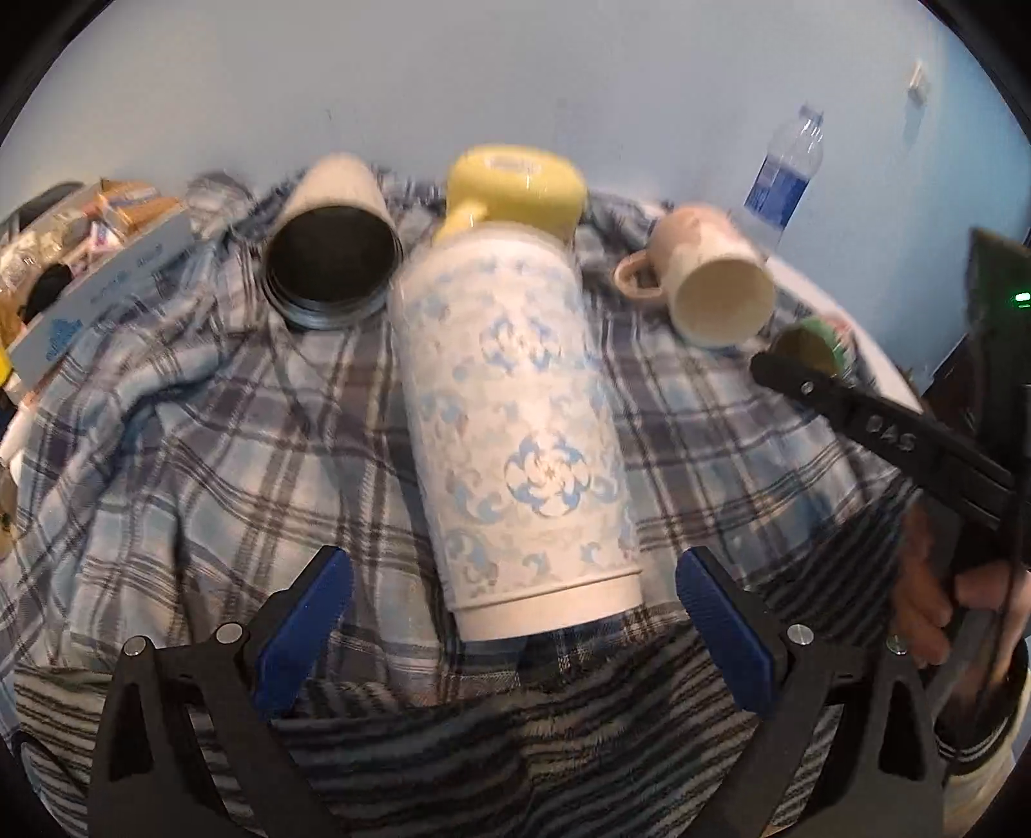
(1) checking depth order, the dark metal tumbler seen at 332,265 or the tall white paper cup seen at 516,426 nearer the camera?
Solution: the tall white paper cup
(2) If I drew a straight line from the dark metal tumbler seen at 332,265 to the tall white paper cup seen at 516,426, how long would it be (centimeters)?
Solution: 18.7 cm
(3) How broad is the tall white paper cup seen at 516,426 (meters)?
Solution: 0.063 m
